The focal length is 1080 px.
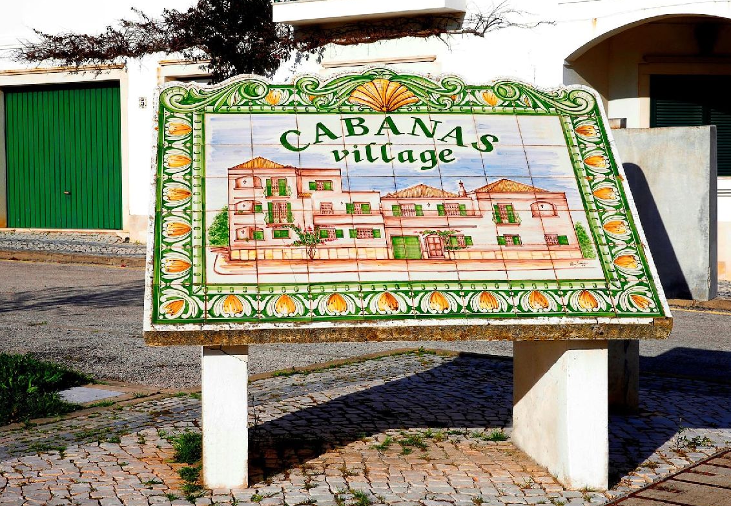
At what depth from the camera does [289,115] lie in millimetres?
5445

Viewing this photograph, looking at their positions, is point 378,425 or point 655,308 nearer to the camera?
point 655,308

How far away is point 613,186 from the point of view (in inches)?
208

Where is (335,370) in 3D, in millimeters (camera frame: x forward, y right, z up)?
(8120, -225, -878)

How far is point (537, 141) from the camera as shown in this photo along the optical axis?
18.0 ft

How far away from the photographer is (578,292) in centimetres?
482

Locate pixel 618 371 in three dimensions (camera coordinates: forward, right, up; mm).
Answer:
(6624, 1553, -728)

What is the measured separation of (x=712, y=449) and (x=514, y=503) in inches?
60.4

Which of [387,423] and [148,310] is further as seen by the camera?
[387,423]

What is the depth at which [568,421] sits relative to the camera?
4.92 metres

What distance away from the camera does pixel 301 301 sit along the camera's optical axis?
4.67 metres

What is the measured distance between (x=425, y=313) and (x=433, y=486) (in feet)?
3.02

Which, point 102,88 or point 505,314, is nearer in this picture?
point 505,314

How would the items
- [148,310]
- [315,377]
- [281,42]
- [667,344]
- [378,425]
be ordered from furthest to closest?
[281,42] → [667,344] → [315,377] → [378,425] → [148,310]

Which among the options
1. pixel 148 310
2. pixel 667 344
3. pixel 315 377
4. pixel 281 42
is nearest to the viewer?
pixel 148 310

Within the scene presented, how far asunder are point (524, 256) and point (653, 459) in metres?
1.45

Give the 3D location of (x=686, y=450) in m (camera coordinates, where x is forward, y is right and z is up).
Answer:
(5.76, 1.71, -1.05)

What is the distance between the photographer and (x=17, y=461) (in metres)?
5.36

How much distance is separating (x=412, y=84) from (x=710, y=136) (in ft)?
5.19

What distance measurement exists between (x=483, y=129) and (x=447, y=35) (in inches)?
453

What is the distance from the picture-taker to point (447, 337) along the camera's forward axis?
4.70 metres

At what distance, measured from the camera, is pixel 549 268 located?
4905 mm

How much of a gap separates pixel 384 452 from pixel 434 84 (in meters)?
1.94
